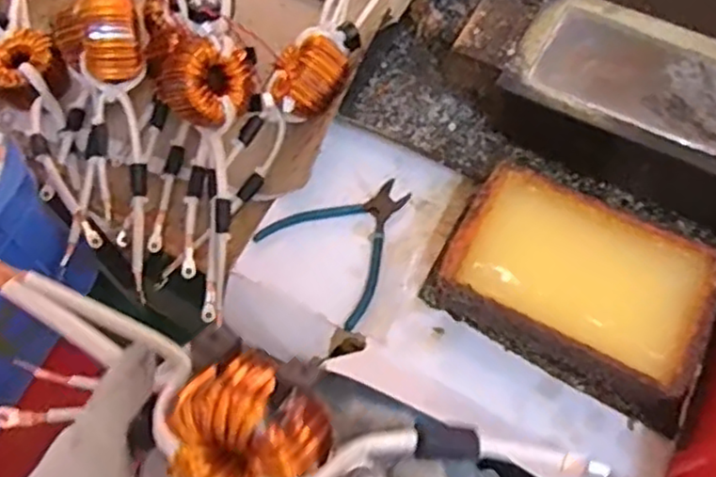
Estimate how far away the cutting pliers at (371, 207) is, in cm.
62.7
